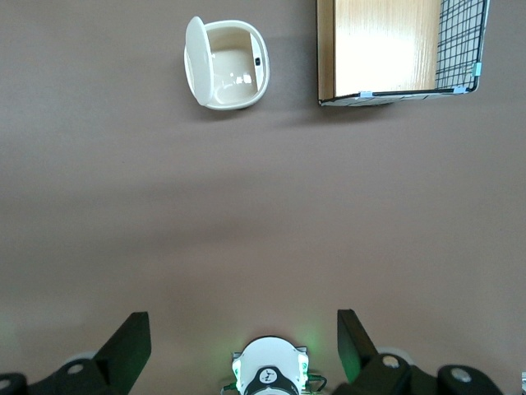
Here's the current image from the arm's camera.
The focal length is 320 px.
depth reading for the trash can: 604 millimetres
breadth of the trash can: 138 millimetres
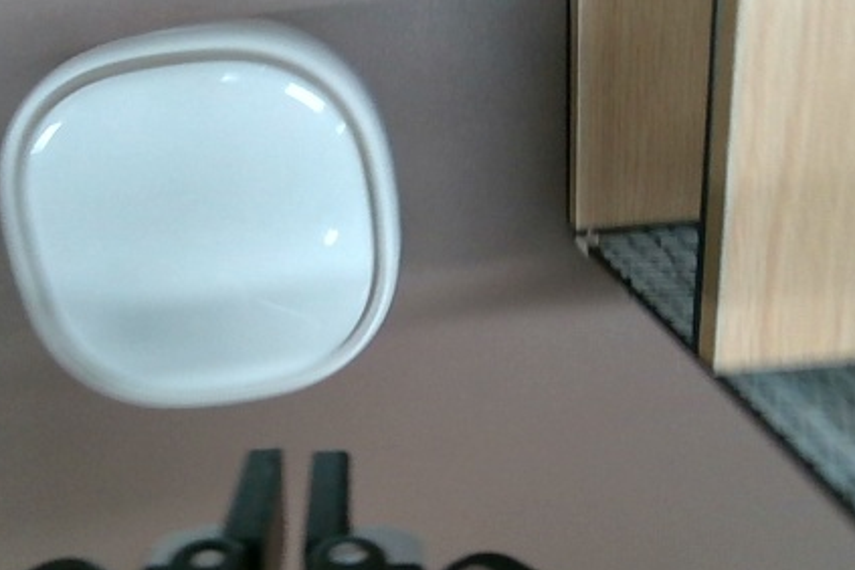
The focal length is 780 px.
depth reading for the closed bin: 267 millimetres
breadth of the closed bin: 133 millimetres
